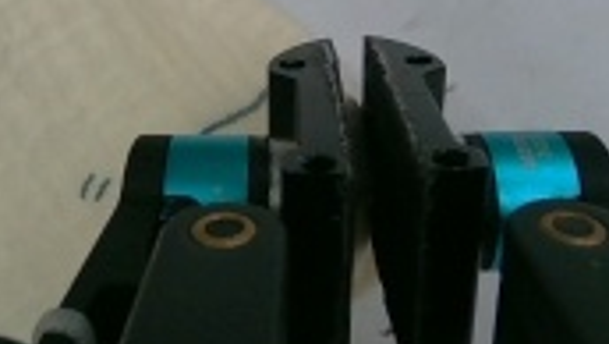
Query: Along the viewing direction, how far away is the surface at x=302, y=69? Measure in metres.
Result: 0.101 metres
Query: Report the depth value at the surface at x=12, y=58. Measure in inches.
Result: 5.5 inches
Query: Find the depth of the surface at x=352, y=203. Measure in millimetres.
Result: 84 millimetres
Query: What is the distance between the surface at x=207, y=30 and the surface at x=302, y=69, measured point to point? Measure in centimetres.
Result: 3.7 centimetres
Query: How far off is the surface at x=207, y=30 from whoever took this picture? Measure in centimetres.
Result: 13.3 centimetres
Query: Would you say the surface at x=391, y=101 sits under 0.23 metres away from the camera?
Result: yes
